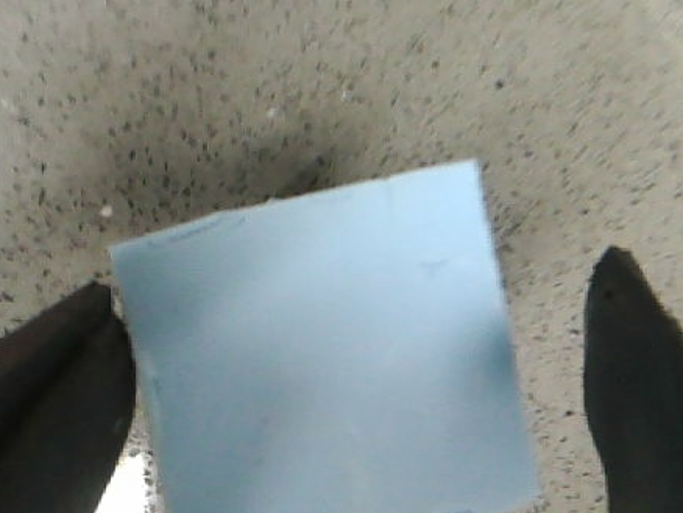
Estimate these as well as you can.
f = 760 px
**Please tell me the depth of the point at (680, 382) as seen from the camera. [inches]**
3.5 in

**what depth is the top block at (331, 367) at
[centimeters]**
12.7 cm

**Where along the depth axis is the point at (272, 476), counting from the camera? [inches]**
5.0 in

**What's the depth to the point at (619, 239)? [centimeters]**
25.9 cm

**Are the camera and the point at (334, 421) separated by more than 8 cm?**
yep

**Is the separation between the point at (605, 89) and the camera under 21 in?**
yep

